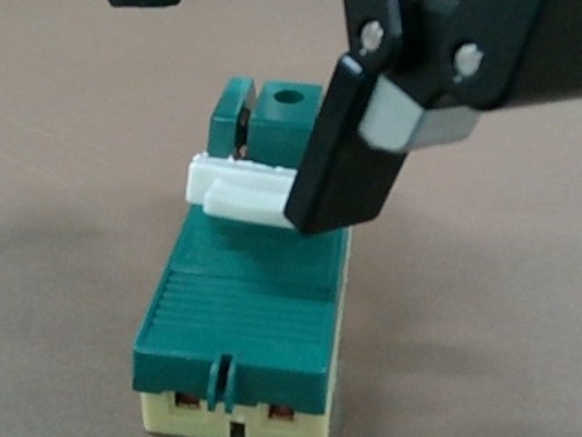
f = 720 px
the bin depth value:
Not visible
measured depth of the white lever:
17.0 centimetres
